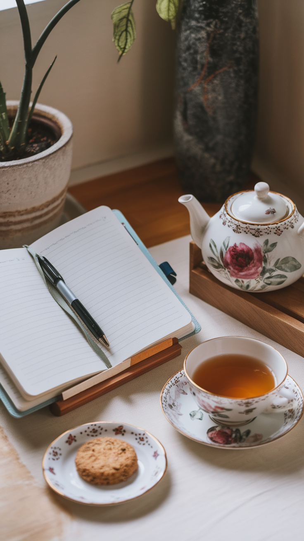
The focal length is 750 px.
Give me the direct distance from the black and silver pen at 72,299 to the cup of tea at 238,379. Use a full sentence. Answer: The direct distance between the black and silver pen at 72,299 and the cup of tea at 238,379 works out to 8.3in.
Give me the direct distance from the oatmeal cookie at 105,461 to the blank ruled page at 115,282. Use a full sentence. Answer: The direct distance between the oatmeal cookie at 105,461 and the blank ruled page at 115,282 works out to 9.3in.
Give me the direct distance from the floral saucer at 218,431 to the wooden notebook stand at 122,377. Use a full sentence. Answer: The direct distance between the floral saucer at 218,431 and the wooden notebook stand at 122,377 works out to 4.9in.
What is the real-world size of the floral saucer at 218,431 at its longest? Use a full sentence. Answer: The real-world length of the floral saucer at 218,431 comes to approximately 5.1in.
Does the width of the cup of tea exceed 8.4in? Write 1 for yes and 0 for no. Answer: 0
